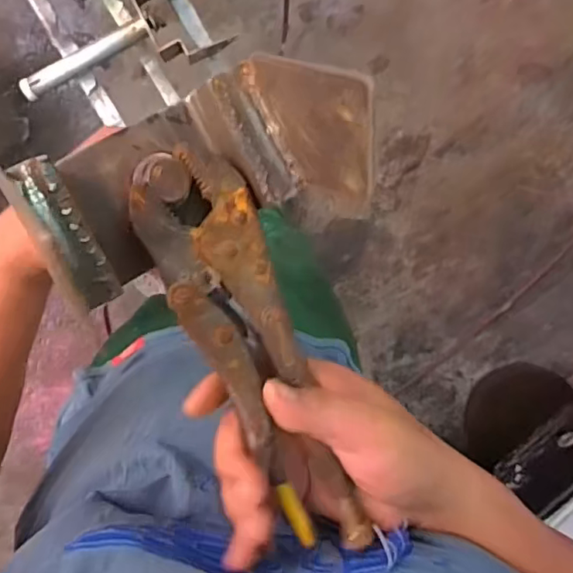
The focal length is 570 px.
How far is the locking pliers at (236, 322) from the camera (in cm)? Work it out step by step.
Opposite edges: (163, 152), (355, 549)
Actual size across the line of sight ~ 23.2 cm
Size in pixels = sqrt((355 - 163)**2 + (549 - 152)**2) = 441 px
Distance = focal length * actual size / size in pixels = 570 * 23.2 / 441 = 30.0 cm
